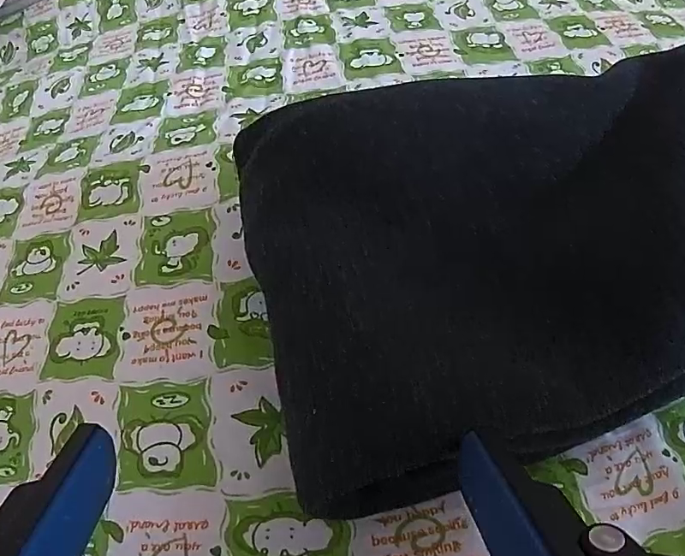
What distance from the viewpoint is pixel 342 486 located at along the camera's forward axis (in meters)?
0.12

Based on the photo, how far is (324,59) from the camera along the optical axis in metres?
0.33

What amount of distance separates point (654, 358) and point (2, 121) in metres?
0.44

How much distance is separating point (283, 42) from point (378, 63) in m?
0.07

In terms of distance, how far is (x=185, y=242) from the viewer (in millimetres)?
239

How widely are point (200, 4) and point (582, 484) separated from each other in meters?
0.42

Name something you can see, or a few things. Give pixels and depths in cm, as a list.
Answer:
- bedsheet (141, 262): 23.4 cm
- pants (527, 262): 15.1 cm

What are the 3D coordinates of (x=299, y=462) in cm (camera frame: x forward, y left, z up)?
(13.1, 1.1, -4.8)

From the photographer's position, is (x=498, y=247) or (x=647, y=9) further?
(x=647, y=9)

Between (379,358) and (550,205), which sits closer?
(379,358)

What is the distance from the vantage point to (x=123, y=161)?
28.1cm

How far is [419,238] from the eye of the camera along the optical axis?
0.507ft

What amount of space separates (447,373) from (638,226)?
8.3 cm

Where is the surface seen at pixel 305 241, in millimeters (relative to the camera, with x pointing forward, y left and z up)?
(157, 11, 11)

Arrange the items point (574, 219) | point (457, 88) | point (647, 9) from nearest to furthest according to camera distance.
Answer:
point (574, 219) → point (457, 88) → point (647, 9)

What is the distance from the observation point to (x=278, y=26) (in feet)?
1.19

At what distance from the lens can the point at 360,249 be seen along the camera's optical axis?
0.502ft

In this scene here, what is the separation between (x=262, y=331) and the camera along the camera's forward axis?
0.671 feet
